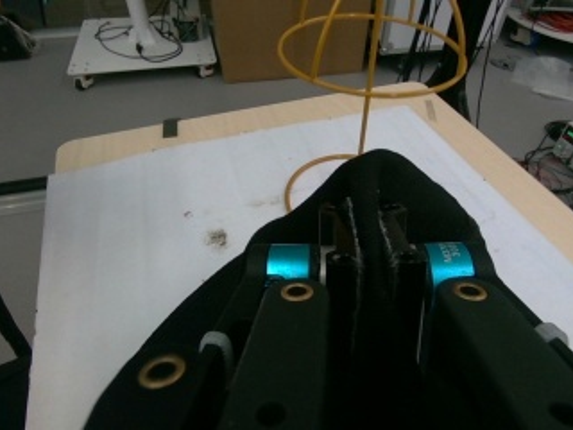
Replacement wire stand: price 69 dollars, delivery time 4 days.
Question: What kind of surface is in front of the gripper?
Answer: A wooden table with a white covering

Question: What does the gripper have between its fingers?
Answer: Black fabric

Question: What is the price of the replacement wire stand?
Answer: 69 dollars

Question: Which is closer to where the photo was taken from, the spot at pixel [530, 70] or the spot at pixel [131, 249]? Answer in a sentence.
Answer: Measured from the camera, the closer of the spot at pixel [530, 70] and the spot at pixel [131, 249] is the spot at pixel [131, 249].

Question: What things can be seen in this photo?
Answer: A black gripper, black fabric, a yellow wire frame, a table with a white covering, a white wheeled base, a cardboard-coloured panel and some cables.

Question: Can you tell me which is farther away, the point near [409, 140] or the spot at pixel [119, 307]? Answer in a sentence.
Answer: Of the point near [409, 140] and the spot at pixel [119, 307], the camera is farther from the point near [409, 140].

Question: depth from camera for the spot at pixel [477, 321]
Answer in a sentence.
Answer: The z-distance from the camera to the spot at pixel [477, 321] is 2.4 in.

